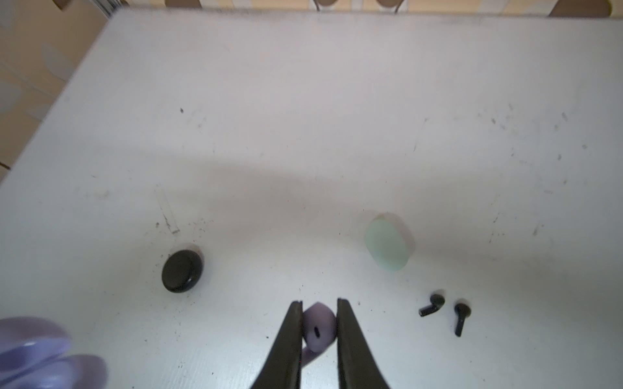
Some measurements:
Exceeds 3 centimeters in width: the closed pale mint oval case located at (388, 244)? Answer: Yes
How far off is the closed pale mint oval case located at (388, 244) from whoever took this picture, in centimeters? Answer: 26.1 centimeters
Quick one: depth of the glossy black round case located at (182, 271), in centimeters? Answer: 27.4 centimeters
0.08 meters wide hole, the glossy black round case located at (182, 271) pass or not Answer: Yes
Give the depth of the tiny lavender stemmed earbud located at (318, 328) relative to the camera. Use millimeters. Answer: 76 millimeters
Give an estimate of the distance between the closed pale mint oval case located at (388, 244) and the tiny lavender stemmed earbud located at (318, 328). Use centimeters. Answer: 20.3 centimeters
